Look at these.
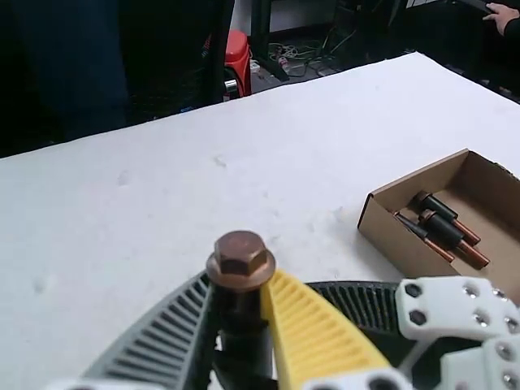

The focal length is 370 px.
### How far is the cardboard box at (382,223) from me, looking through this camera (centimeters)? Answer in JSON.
{"answer_cm": 34.5}

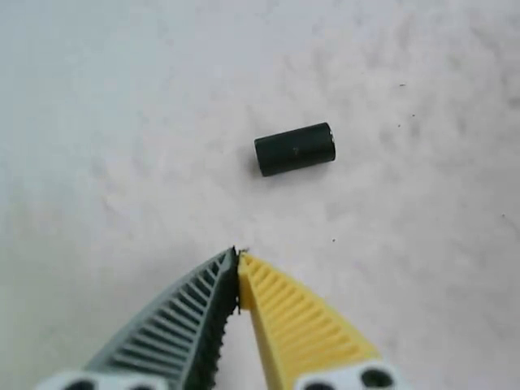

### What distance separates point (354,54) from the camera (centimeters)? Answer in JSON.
{"answer_cm": 18.7}

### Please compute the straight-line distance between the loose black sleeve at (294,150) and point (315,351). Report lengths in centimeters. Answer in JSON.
{"answer_cm": 9.5}

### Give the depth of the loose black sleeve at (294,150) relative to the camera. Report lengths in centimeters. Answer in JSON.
{"answer_cm": 16.2}

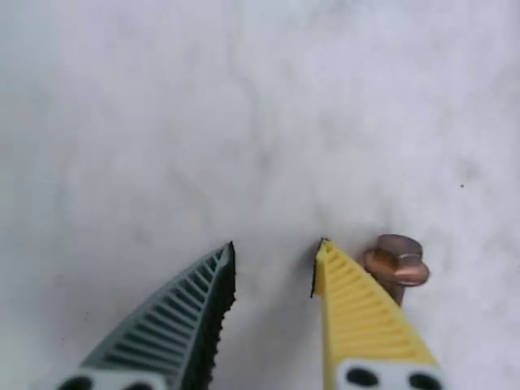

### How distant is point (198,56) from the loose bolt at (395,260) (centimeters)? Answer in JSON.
{"answer_cm": 9.2}

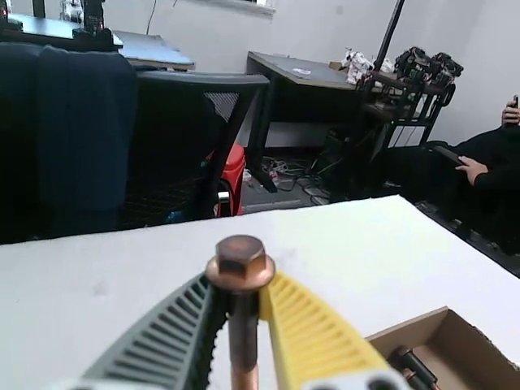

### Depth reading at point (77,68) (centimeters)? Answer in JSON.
{"answer_cm": 54.7}

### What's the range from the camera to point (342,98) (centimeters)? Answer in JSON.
{"answer_cm": 278.0}

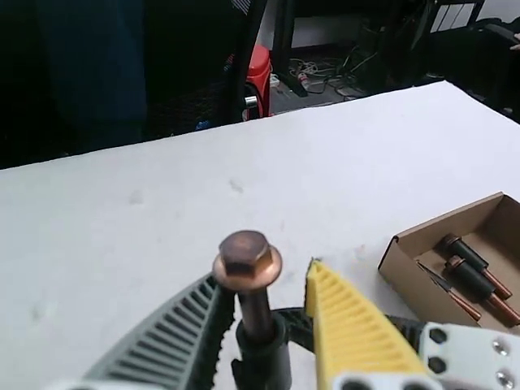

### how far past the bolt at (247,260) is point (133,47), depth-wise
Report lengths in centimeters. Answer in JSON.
{"answer_cm": 48.1}

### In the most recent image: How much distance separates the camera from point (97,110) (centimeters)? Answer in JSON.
{"answer_cm": 61.4}

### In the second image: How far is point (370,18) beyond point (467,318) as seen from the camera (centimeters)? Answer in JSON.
{"answer_cm": 5.1}

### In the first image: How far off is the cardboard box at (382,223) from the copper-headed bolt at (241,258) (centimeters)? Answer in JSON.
{"answer_cm": 26.4}

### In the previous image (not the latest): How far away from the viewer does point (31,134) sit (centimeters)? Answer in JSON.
{"answer_cm": 60.7}

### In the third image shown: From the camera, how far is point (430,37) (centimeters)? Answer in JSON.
{"answer_cm": 11.6}

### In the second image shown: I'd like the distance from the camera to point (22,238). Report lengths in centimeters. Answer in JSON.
{"answer_cm": 18.5}

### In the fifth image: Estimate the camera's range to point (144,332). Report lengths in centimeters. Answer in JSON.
{"answer_cm": 9.0}

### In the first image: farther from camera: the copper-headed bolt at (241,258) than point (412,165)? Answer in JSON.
{"answer": false}

